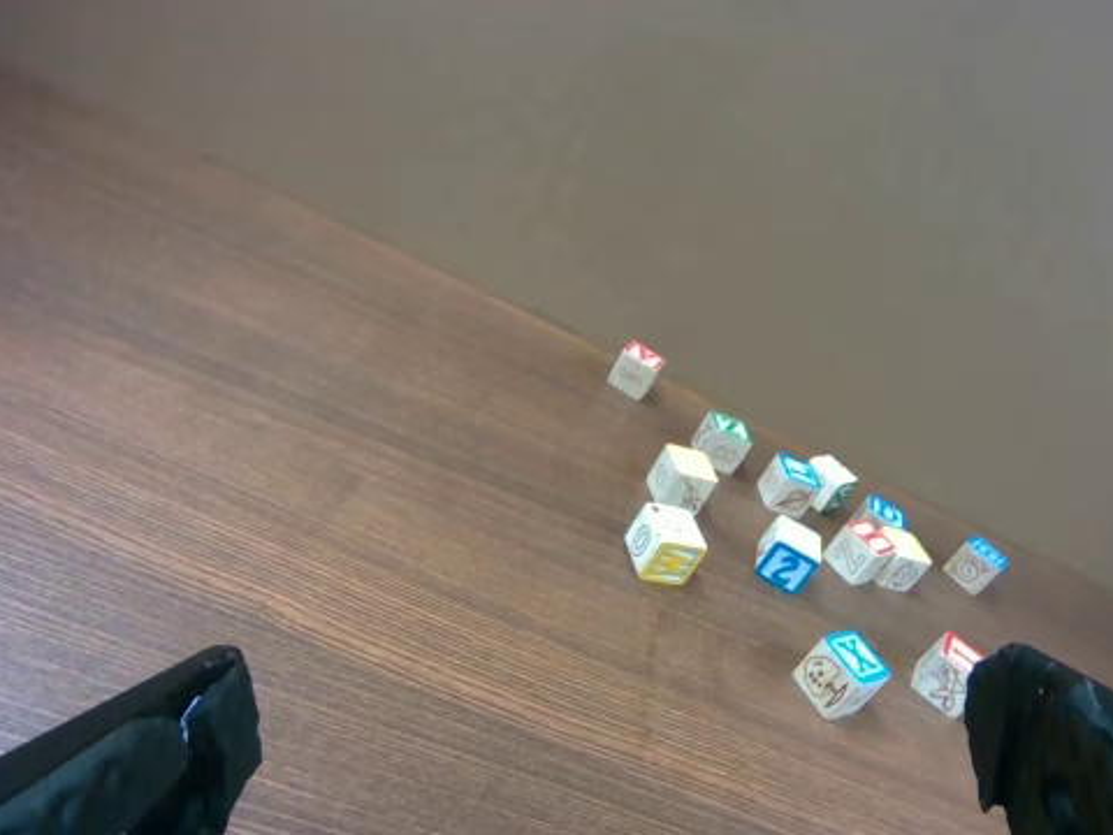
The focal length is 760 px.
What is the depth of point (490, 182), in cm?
58.2
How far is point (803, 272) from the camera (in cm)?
59.3
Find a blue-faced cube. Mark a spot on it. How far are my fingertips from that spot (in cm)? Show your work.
Where the fingertips would meet: pixel (617, 685), depth ≈ 9.5 cm
Blue-faced cube: pixel (842, 671), depth ≈ 37.3 cm
Ahead = object depth - fingertip depth = 37.3 - 9.5 = 27.8 cm
Right of the fingertips ≈ 10.9 cm
Down from the fingertips ≈ 9.2 cm
Total distance = √(ahead² + right² + down²) = √(27.8² + 10.9² + 9.2²) = 31.2 cm
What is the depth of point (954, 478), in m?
0.67
